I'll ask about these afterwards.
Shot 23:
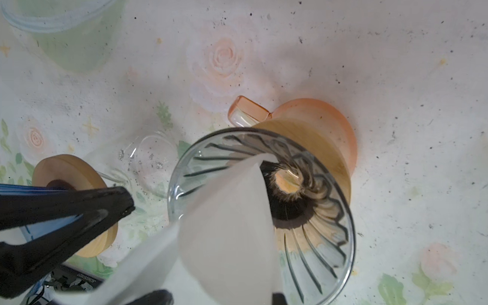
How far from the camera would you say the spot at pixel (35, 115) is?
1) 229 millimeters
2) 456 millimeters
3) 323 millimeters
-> 2) 456 millimeters
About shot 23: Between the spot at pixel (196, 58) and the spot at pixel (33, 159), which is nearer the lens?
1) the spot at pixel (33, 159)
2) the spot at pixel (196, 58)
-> 2) the spot at pixel (196, 58)
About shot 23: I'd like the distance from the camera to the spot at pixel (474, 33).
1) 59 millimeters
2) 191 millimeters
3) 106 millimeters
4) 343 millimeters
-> 2) 191 millimeters
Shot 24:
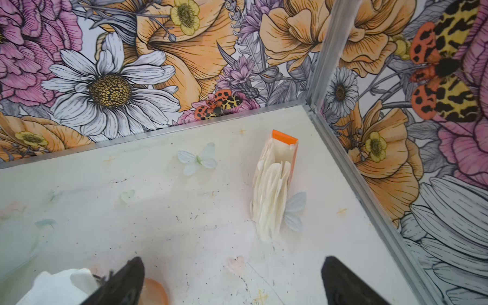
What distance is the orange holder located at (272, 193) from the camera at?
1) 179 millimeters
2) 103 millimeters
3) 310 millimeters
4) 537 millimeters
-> 3) 310 millimeters
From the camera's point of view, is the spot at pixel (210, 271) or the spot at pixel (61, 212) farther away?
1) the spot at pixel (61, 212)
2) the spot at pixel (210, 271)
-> 1) the spot at pixel (61, 212)
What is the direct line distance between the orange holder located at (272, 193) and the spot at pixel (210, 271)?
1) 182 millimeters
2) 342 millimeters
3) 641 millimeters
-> 1) 182 millimeters
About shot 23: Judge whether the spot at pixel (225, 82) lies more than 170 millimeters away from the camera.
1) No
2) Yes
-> 2) Yes
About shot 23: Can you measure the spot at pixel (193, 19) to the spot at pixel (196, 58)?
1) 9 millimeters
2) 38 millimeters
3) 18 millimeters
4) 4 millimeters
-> 2) 38 millimeters
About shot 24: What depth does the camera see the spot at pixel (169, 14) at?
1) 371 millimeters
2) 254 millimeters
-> 1) 371 millimeters
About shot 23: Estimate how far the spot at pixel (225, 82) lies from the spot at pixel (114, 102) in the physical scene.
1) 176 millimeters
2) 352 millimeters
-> 1) 176 millimeters
